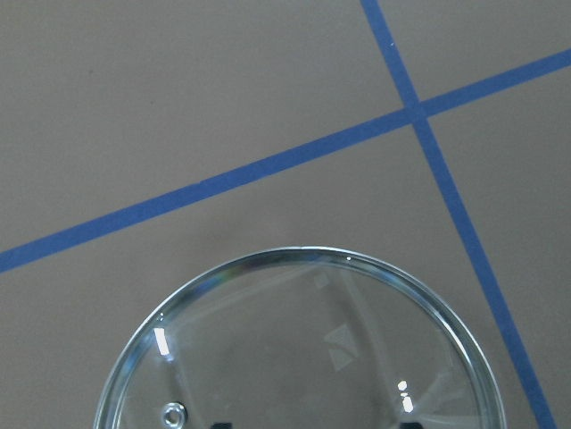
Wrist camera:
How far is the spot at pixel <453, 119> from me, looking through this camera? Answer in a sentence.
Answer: The spot at pixel <453, 119> appears at a camera distance of 248 mm.
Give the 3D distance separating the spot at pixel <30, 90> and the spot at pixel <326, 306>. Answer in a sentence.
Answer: The distance separating the spot at pixel <30, 90> and the spot at pixel <326, 306> is roughly 197 mm.
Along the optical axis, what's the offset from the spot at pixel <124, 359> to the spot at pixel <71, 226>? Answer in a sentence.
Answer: The distance from the camera to the spot at pixel <71, 226> exceeds that to the spot at pixel <124, 359> by 31 mm.
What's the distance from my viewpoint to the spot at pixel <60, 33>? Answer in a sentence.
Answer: Relative to the camera, the spot at pixel <60, 33> sits at a depth of 229 mm.
